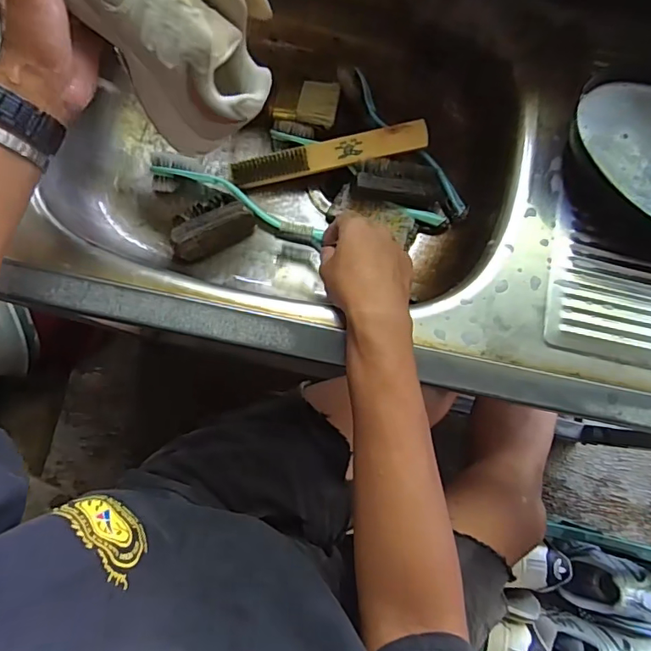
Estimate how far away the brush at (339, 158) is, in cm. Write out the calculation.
Edges: (231, 178), (427, 130)
Real span parallel to the image plane: about 23.2 cm
Span in the image = sqrt((427 - 231)^2 + (178 - 130)^2) = 202 px
Focal length: about 490 px
Depth = focal length * real span / span in the image = 490 * 23.2 / 202 = 56.3 cm
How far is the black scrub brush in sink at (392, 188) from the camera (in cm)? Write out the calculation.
Edges: (354, 174), (442, 191)
Real span parallel to the image plane: about 10.4 cm
Span in the image = sqrt((442 - 354)^2 + (191 - 174)^2) = 90 px
Depth = focal length * real span / span in the image = 490 * 10.4 / 90 = 56.6 cm
